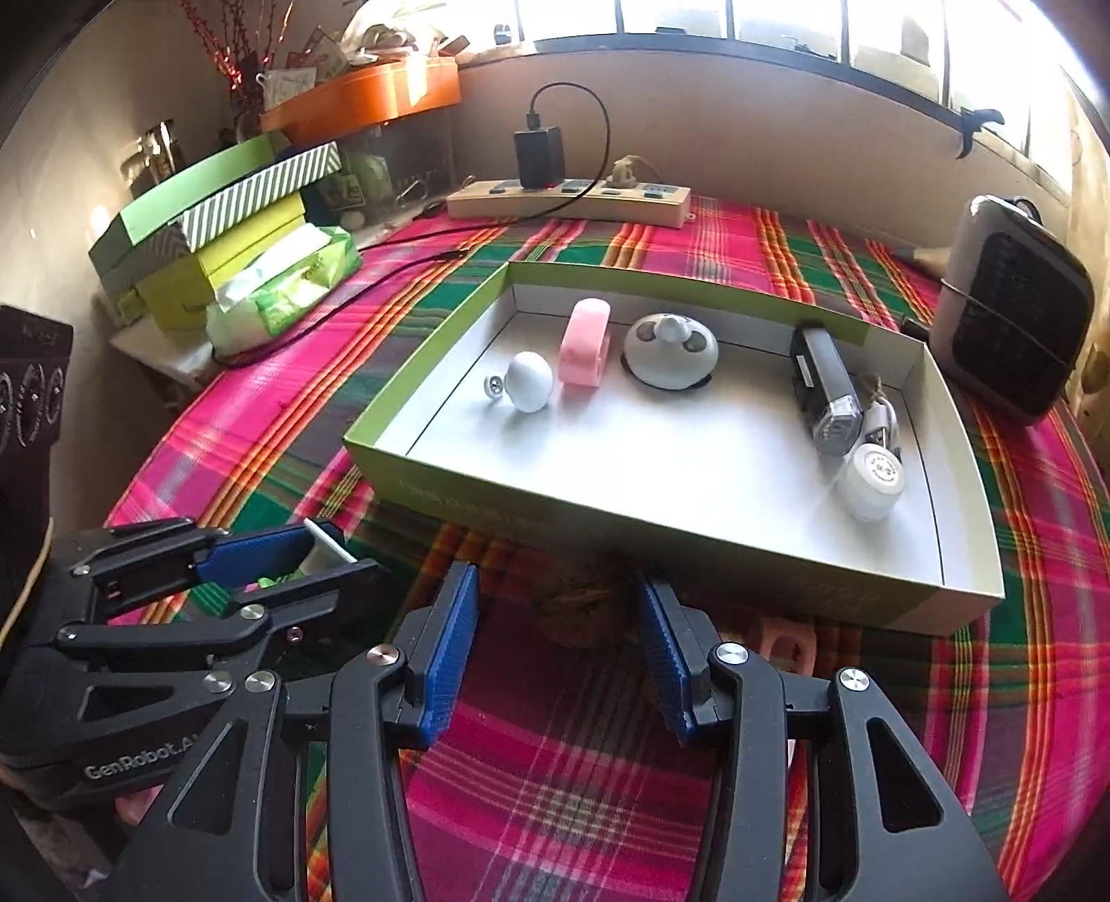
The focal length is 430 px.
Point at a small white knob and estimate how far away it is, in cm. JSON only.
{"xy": [528, 382], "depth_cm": 17.5}
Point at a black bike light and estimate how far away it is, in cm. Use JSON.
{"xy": [821, 388], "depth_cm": 15.4}
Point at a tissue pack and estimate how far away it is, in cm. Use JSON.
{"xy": [285, 286], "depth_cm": 26.3}
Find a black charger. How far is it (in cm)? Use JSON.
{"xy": [541, 157], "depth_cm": 34.8}
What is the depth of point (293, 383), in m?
0.235
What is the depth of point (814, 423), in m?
0.159
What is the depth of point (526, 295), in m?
0.235
